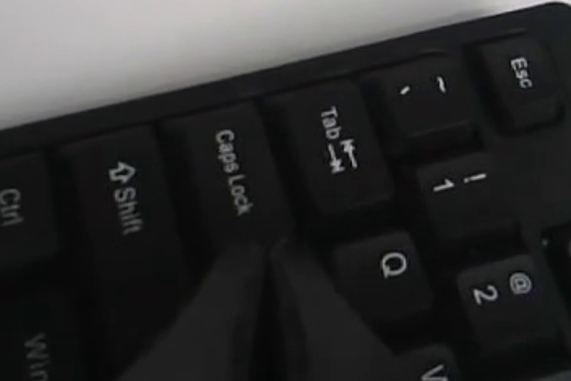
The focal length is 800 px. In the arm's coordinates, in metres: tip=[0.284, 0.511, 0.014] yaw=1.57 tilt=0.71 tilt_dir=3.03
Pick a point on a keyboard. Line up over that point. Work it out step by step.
Keyboard: pixel (463, 171)
Going straight down, the gripper lands at: (244, 356)
Offset right in the image ≈ 0.036 m
Offset up in the image ≈ 0.030 m
Image right, in the arm's axes = (cos(yaw), sin(yaw)) = (cos(1.57), sin(1.57)) = (0.001, 1.000)
Image up, in the arm's axes = (-sin(yaw), cos(yaw)) = (-1.000, 0.001)
Move = offset right · image right + offset up · image up = 0.036 · (0.001, 1.000) + 0.030 · (-1.000, 0.001) = (-0.030, 0.036) m
New position = tip + move = (0.284, 0.511) + (-0.030, 0.036) = (0.254, 0.547) m
Distance to move = √((-0.030)² + 0.036²) = 0.047 m
Lined up before moving (within 0.02 m)? 0.047 ≥ 0.02, so no
